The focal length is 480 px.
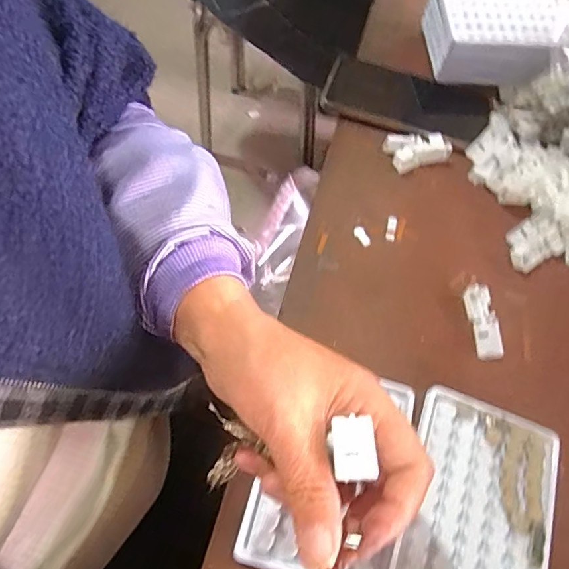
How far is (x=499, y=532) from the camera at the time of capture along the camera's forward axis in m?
0.307

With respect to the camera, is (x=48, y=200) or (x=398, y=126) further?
(x=398, y=126)

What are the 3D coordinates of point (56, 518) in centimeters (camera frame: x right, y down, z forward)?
(-15.2, 15.5, 33.5)

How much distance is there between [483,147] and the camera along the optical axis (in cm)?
44.3

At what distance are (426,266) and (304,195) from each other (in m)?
0.529

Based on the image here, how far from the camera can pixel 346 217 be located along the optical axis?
41.6 cm

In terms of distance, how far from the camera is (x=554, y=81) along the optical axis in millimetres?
434

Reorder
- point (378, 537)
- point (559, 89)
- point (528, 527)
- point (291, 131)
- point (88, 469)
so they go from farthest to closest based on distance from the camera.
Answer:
point (291, 131) > point (559, 89) > point (88, 469) > point (528, 527) > point (378, 537)

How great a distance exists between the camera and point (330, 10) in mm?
762

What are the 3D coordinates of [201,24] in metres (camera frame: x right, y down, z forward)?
(-0.188, -0.600, 1.078)

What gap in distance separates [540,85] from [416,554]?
0.418 m

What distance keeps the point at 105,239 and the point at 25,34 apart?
9.7cm

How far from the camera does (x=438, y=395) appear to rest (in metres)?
0.339

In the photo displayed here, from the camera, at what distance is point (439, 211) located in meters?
0.432

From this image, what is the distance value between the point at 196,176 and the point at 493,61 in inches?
13.66

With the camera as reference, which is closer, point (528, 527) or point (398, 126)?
point (528, 527)

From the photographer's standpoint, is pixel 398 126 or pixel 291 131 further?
pixel 291 131

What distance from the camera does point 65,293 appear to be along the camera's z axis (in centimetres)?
24.1

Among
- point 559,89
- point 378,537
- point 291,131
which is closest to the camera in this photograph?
point 378,537

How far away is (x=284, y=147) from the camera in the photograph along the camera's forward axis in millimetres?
1418

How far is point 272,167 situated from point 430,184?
3.292ft

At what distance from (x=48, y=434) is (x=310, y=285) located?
209 millimetres

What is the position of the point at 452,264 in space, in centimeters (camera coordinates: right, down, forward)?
(14.7, -1.9, 40.7)
